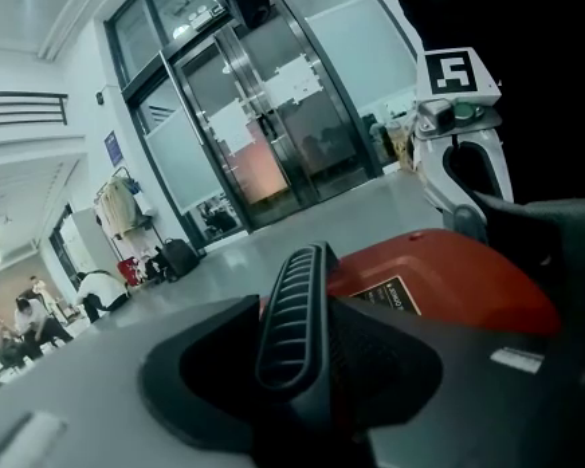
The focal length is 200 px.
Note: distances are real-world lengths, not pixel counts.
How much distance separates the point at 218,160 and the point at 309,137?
115.4 cm

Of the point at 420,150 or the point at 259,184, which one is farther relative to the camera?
the point at 259,184

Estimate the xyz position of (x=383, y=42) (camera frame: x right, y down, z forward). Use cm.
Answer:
(99.4, -199.8, 145.0)

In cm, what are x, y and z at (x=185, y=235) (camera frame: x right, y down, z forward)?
(-154.7, 5.3, 275.5)

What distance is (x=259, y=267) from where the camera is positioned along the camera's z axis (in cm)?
147.7

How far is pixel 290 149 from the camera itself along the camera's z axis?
2.118m

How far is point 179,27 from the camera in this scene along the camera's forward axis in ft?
5.564

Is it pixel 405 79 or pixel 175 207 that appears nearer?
pixel 405 79

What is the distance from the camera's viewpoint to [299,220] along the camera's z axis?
6.908ft

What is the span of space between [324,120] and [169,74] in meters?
2.083

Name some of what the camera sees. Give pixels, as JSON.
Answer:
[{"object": "handle", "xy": [293, 318]}]

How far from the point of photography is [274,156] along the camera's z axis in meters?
2.174

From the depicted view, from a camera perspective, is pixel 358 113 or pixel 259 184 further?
pixel 259 184

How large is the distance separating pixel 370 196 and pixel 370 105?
104.0cm

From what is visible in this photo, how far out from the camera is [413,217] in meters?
1.038

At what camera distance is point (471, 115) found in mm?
145

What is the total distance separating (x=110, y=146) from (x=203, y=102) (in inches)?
63.91

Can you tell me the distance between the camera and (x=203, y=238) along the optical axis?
293.4 centimetres
